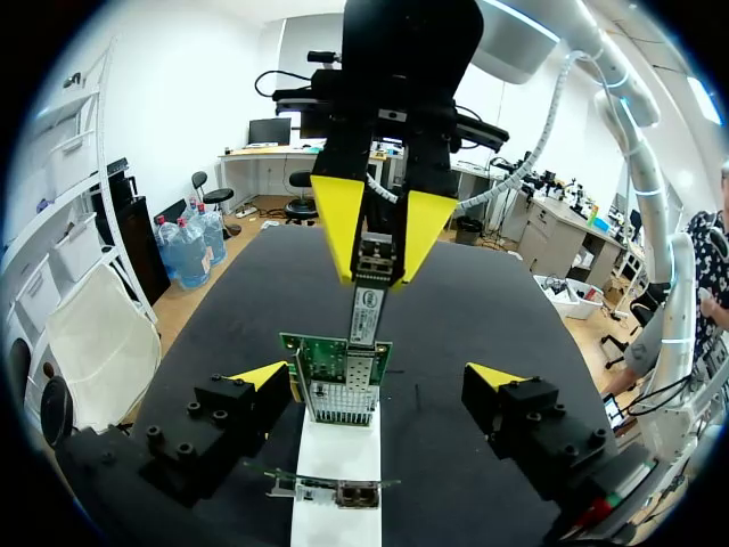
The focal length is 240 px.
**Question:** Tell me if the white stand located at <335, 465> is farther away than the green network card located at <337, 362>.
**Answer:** Yes

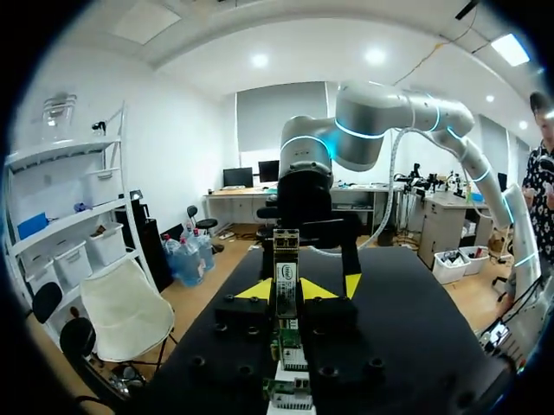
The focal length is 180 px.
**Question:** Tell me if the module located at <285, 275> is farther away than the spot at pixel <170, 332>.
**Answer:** No

